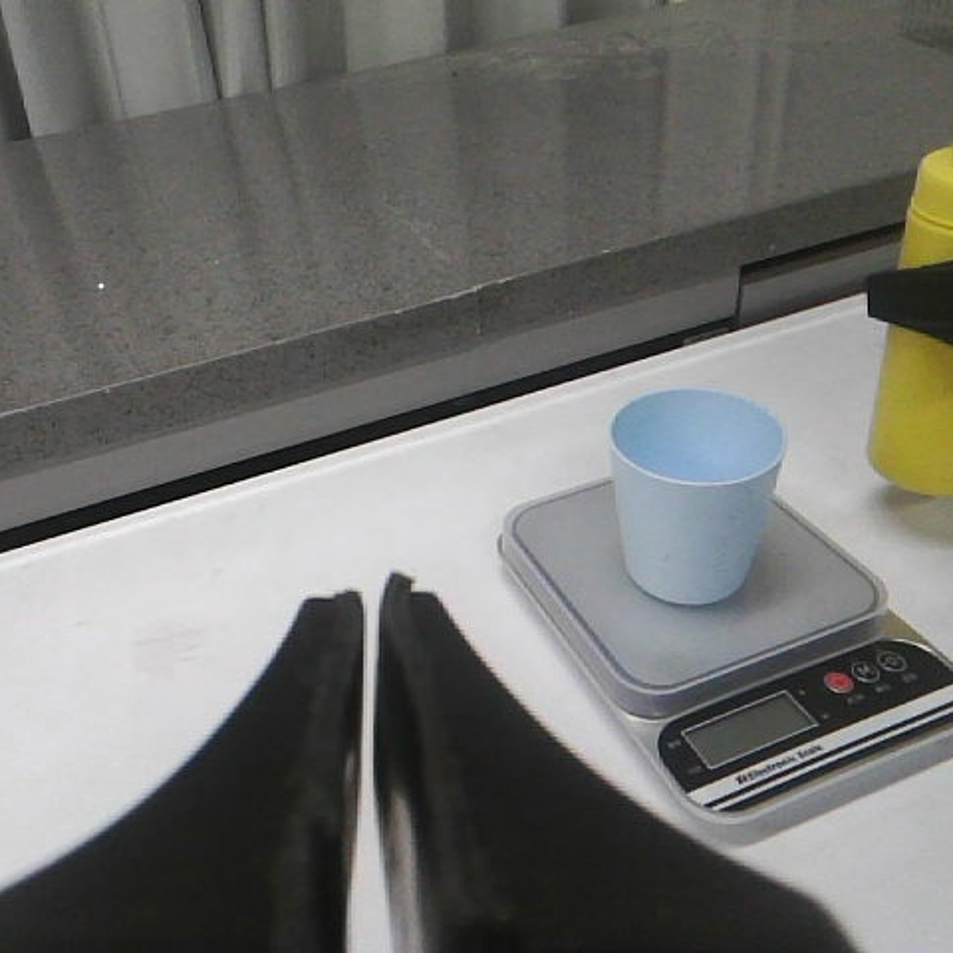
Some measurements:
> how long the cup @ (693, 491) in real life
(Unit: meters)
0.101 meters
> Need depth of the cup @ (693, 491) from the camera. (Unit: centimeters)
41.1 centimeters
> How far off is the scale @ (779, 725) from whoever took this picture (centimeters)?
42.2 centimeters
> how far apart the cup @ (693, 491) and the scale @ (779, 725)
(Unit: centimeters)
10.9 centimeters
